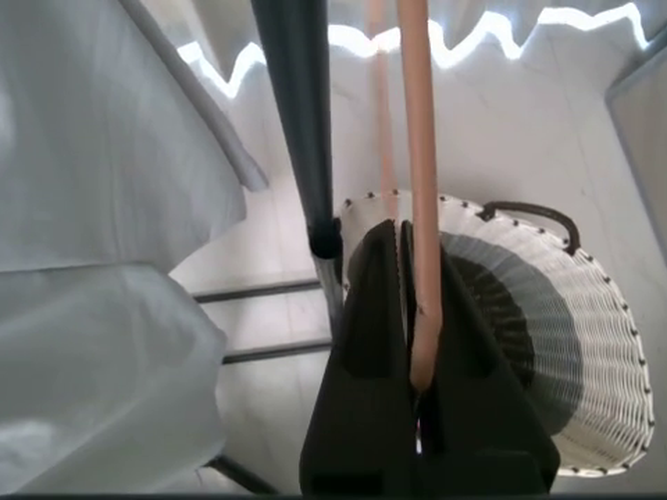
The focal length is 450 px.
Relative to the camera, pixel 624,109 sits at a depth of 114cm.
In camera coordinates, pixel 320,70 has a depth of 20cm.
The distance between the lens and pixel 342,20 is 113cm.
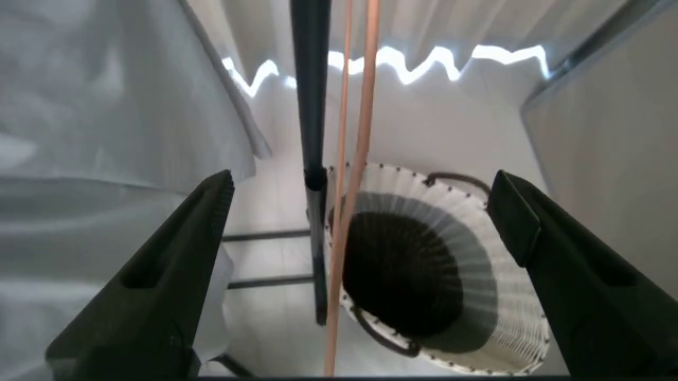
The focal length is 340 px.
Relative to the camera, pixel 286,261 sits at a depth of 106cm.
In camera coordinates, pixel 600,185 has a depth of 103cm.
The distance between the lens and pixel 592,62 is 102cm.
